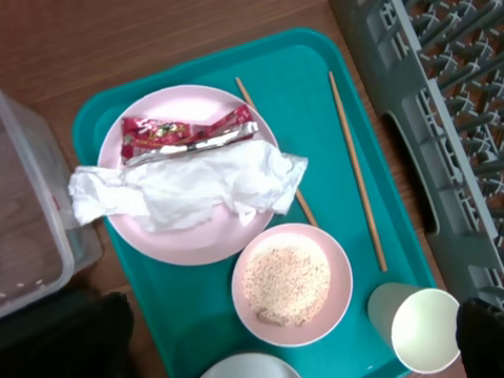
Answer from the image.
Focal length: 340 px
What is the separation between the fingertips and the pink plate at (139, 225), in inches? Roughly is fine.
About 12 in
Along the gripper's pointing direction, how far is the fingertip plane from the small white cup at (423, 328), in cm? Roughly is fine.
About 16 cm
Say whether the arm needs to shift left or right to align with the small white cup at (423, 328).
Right
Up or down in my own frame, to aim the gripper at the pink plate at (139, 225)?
Down
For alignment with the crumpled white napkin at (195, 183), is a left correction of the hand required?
Yes
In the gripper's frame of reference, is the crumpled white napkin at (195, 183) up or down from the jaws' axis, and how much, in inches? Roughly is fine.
Down: 3 in
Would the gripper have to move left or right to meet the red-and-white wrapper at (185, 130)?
Left
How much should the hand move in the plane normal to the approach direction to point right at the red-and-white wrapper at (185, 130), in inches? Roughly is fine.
Left: 5 in; down: 1 in
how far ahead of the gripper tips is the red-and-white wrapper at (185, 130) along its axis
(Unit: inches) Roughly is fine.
About 11 in
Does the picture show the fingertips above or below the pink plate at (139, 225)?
Below
